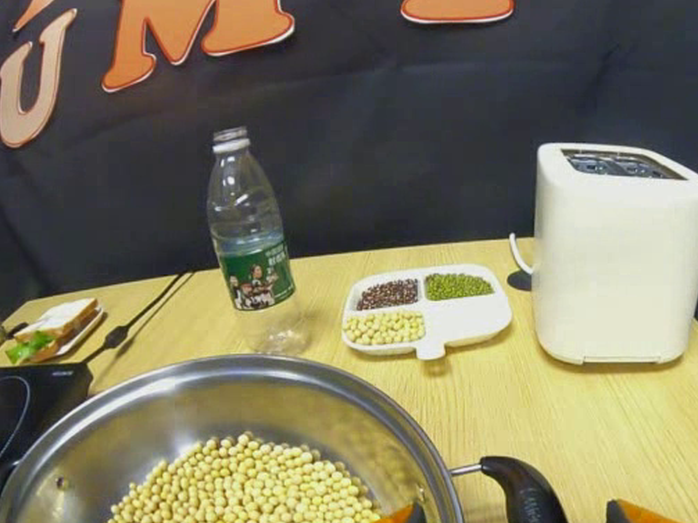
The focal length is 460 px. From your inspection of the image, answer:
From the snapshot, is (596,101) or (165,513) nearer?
(165,513)

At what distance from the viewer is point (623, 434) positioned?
0.736 ft

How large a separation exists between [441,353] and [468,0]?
1.906ft

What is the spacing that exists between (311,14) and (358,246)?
0.442 metres

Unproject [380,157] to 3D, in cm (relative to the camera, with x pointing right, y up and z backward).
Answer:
(4.1, 18.2, -67.7)

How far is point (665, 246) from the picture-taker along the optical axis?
23.7cm

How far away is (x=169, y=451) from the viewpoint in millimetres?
272

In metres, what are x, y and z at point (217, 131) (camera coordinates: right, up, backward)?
(-0.231, 0.239, -0.681)

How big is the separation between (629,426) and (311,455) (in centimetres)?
21.1

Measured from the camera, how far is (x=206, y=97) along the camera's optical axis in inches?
25.96

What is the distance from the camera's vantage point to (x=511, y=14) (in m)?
0.551

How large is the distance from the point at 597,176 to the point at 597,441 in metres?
0.202

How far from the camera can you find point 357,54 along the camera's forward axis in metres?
0.618

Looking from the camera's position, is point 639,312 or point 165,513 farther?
point 639,312

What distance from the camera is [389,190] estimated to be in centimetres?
69.6

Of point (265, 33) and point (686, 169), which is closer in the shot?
point (686, 169)

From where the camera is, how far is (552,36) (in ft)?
1.812

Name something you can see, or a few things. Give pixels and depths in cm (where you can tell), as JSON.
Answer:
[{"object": "cooktop", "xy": [29, 391]}, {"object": "pot", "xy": [203, 419], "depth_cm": 28.2}]
